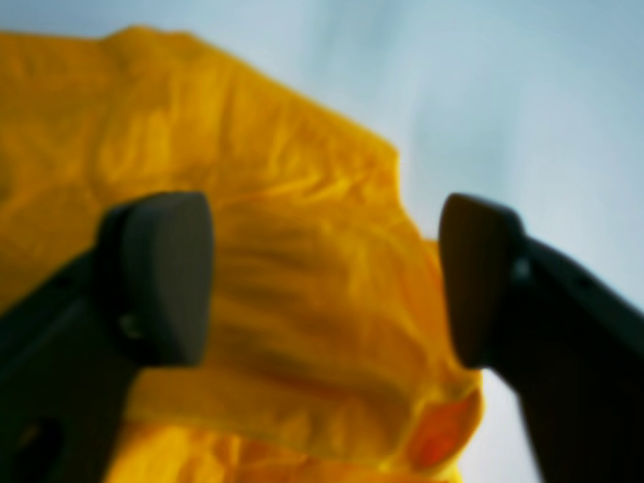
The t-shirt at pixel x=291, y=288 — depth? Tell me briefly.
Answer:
Roughly 19.2 cm from the viewpoint.
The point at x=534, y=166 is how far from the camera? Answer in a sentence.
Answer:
It's about 22.3 cm away.
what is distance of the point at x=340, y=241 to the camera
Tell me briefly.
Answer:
Close to 19.3 cm.
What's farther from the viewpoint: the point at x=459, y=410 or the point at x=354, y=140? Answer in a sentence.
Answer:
The point at x=354, y=140 is farther.
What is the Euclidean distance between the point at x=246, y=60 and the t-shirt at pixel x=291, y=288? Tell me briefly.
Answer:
Approximately 11.5 cm.
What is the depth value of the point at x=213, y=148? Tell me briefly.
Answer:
About 20.1 cm from the camera.
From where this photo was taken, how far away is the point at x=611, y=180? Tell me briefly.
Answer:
About 22.9 cm.
